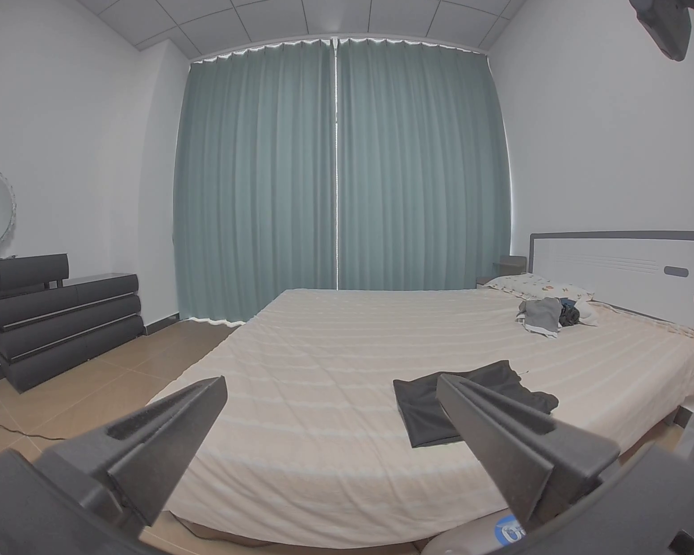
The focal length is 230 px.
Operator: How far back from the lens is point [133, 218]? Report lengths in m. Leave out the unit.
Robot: 1.44
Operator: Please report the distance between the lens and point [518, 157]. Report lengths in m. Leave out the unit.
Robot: 1.70
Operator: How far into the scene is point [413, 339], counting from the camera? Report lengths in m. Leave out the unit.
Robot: 0.80
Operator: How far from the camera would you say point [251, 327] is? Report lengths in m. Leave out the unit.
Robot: 0.85
